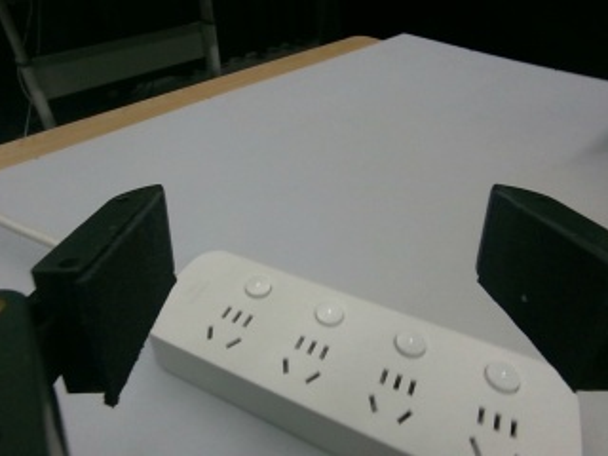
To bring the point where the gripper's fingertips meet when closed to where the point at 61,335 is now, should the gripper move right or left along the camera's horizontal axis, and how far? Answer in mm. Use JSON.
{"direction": "left", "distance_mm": 51}

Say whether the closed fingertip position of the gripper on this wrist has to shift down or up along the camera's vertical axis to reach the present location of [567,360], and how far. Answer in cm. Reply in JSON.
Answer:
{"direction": "down", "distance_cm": 2.5}

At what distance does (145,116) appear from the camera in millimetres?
512

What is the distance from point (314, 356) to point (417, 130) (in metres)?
0.328

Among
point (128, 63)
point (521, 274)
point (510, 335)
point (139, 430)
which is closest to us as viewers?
point (521, 274)

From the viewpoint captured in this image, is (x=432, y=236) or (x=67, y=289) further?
(x=432, y=236)

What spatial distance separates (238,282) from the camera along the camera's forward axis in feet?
0.759

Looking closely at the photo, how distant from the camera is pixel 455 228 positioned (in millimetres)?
317

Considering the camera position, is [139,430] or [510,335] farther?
[510,335]

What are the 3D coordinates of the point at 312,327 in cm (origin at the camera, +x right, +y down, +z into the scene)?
(0.4, 5.0, 20.8)

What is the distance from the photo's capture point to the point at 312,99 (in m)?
0.521

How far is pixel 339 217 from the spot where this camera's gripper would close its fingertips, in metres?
0.217

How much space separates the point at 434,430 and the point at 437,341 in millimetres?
45

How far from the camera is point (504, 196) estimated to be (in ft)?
0.322

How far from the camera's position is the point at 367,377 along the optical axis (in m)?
0.187

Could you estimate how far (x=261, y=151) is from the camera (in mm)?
414

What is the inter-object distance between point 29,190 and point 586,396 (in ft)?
1.420

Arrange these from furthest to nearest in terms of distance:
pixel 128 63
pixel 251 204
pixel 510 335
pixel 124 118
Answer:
1. pixel 128 63
2. pixel 124 118
3. pixel 251 204
4. pixel 510 335

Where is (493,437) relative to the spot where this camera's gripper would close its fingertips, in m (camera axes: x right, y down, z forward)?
(0.068, 0.083, 0.055)

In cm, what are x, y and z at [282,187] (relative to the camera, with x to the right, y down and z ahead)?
(-1.9, -3.6, 36.2)

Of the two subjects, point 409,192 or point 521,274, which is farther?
point 409,192

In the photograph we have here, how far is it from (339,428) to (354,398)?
0.014 metres

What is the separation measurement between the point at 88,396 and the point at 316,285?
0.133 metres

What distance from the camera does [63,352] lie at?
2.89 inches

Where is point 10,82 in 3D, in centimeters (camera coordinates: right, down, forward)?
(-114.1, -56.5, 157.0)

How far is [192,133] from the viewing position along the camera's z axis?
1.460 feet

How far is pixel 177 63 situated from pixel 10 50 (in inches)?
26.75
